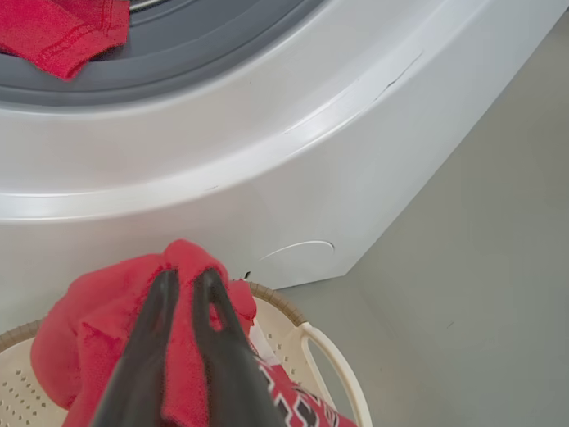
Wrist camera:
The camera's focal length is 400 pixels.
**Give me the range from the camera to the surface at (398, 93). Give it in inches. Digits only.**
11.2

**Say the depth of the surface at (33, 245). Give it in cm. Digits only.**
25.7

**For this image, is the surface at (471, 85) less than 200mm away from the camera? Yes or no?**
no

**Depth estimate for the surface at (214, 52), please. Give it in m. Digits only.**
0.215

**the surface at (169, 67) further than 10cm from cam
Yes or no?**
yes

